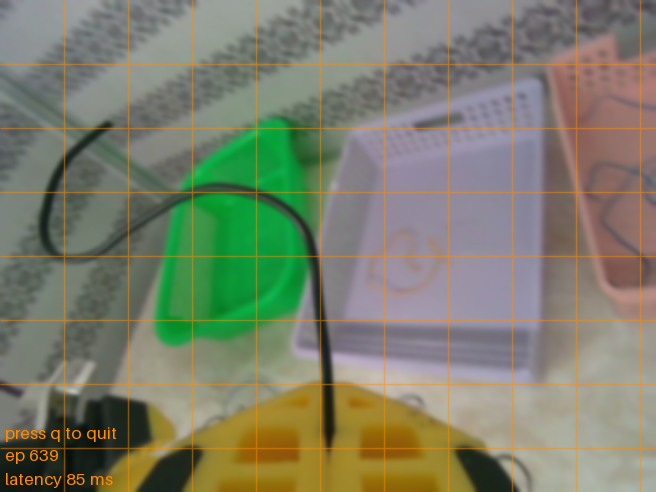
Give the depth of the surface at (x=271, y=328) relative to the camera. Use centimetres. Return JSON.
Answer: {"answer_cm": 60.2}
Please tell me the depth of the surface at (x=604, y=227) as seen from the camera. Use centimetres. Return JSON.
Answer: {"answer_cm": 40.5}
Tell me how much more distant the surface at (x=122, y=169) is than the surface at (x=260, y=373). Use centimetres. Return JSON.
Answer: {"answer_cm": 30.9}
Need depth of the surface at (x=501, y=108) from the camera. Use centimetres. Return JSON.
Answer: {"answer_cm": 48.2}
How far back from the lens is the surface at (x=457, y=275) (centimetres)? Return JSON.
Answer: {"answer_cm": 47.3}
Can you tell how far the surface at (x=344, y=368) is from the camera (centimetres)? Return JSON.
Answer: {"answer_cm": 49.9}
